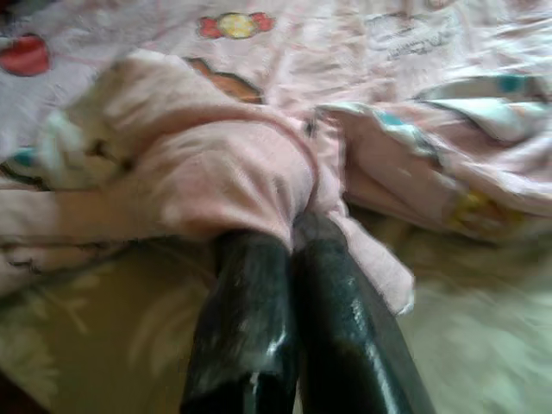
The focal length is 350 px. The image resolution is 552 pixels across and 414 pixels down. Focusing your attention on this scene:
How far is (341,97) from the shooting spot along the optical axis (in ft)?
1.440

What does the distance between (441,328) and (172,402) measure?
0.760 ft

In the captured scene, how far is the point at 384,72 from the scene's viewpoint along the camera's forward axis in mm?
470

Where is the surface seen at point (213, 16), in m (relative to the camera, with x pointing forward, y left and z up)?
(0.542, 0.094, 0.297)

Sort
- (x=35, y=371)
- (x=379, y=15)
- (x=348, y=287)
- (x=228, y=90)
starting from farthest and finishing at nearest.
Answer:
(x=379, y=15) → (x=228, y=90) → (x=35, y=371) → (x=348, y=287)

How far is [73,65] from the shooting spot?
47.8 cm

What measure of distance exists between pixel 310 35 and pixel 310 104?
6.35 inches

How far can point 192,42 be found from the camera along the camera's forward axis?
0.514m

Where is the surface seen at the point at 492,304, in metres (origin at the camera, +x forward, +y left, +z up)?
(0.307, -0.199, -0.091)

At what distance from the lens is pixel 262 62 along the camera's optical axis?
1.579 ft

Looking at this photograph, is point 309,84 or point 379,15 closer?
point 309,84

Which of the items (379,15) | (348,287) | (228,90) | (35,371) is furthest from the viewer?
(379,15)

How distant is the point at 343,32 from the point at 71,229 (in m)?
0.463

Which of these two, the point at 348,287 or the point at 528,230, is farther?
the point at 528,230

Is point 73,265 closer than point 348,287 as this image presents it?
No

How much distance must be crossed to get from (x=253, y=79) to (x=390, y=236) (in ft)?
0.900

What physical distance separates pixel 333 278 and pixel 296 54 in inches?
19.08

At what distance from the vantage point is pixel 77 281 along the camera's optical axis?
0.323m

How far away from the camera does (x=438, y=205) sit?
29.8 centimetres

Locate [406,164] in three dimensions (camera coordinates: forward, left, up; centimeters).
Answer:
(28.7, -11.3, 3.3)

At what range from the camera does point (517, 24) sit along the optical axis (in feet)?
1.686

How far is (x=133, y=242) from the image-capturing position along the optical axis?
34.1cm

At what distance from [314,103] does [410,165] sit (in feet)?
0.591
